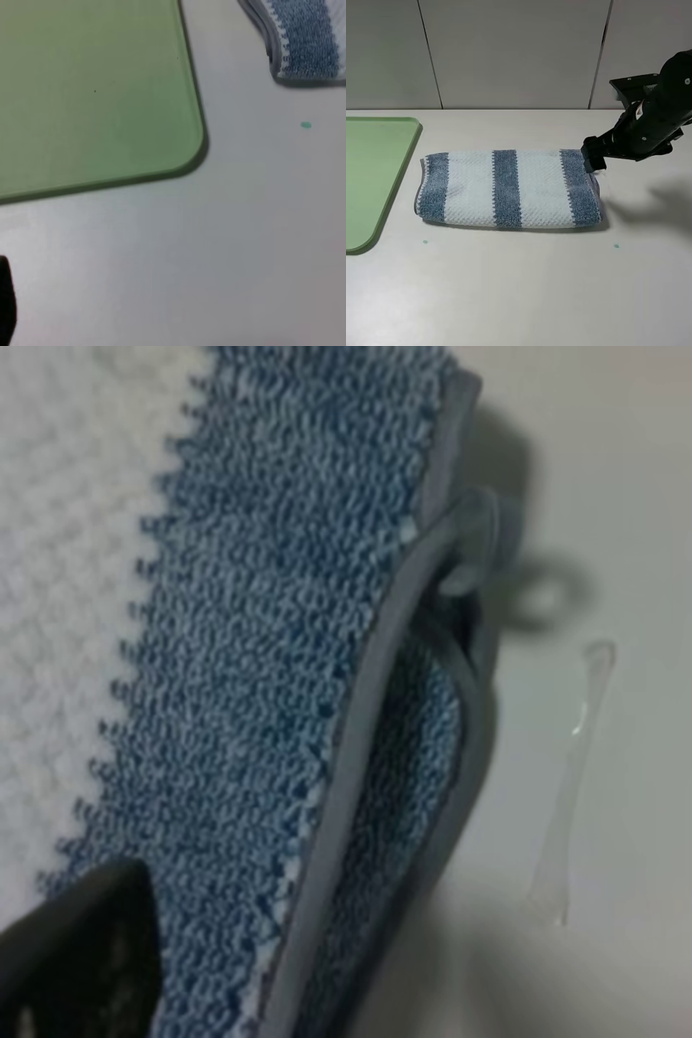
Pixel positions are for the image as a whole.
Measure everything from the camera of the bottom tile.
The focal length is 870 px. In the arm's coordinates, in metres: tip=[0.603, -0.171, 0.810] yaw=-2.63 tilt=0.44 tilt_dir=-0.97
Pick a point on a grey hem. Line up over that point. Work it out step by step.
Grey hem: at (387, 634)
Spot straight below the gripper: (490, 848)
Offset right in the picture: about -0.020 m
Offset up in the picture: about 0.047 m
Picture right, in the arm's axes = (cos(yaw), sin(yaw)) = (cos(-2.63), sin(-2.63)) = (-0.872, -0.490)
Picture up, in the arm's axes = (-sin(yaw), cos(yaw)) = (0.490, -0.872)
Move = offset right * picture right + offset up * picture up = -0.020 * (-0.872, -0.490) + 0.047 * (0.490, -0.872) = (0.040, -0.031) m
New position = tip + move = (0.603, -0.171) + (0.040, -0.031) = (0.643, -0.202) m
Distance to move = sqrt(0.040^2 + (-0.031)^2) = 0.051 m
Lined up already (within 0.02 m)? 0.051 >= 0.02, so no
